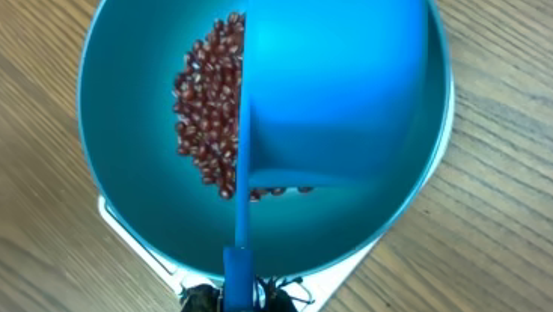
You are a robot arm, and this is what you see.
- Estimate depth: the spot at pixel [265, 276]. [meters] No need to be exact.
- 0.21 m
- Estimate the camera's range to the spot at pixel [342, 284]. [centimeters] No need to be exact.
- 30 cm
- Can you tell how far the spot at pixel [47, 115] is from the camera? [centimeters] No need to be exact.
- 36 cm
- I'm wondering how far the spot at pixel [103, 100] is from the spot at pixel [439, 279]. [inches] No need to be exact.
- 8 in
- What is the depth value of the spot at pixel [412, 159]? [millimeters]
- 203 mm
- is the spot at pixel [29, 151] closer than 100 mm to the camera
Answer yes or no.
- No
